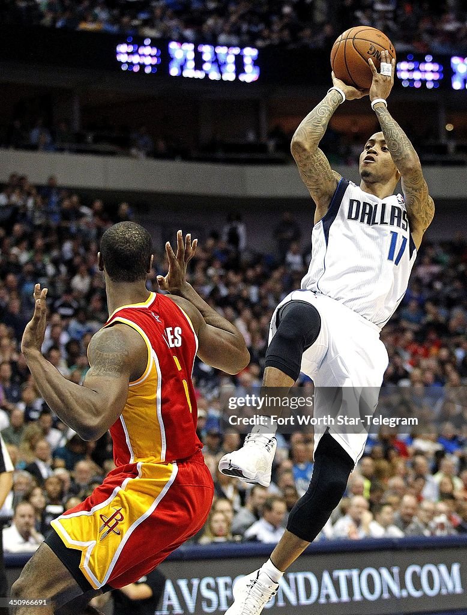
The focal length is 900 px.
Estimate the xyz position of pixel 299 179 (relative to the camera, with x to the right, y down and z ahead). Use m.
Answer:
(1.71, -3.34, 23.36)

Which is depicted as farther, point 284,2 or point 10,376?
point 284,2

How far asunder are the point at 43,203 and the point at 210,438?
799 centimetres

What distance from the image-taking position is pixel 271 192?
76.6 feet

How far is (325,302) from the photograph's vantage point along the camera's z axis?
548cm

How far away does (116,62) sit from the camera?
67.7ft

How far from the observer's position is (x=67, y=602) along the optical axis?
4168 mm

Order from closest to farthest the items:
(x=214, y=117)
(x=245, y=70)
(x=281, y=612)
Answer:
(x=281, y=612) < (x=245, y=70) < (x=214, y=117)

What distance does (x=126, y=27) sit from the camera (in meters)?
21.4

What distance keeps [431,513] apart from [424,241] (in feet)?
51.1

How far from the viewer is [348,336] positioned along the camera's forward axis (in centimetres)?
542

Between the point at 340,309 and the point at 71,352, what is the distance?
7.23 meters

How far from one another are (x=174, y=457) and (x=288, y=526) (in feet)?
3.89

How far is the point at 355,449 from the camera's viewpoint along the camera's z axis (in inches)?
210

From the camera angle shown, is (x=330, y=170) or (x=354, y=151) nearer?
(x=330, y=170)

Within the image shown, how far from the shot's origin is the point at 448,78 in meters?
22.7

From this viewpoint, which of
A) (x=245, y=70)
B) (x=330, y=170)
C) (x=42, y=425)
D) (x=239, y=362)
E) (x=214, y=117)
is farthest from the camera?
(x=214, y=117)

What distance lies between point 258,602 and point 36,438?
5.09 m

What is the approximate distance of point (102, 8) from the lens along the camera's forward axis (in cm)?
2161

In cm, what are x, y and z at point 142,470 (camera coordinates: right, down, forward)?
(-44, 79, 432)

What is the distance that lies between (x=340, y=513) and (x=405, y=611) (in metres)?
1.58

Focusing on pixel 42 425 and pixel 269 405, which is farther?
pixel 42 425

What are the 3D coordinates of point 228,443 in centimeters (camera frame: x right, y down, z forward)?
(-6, 161, 1062)
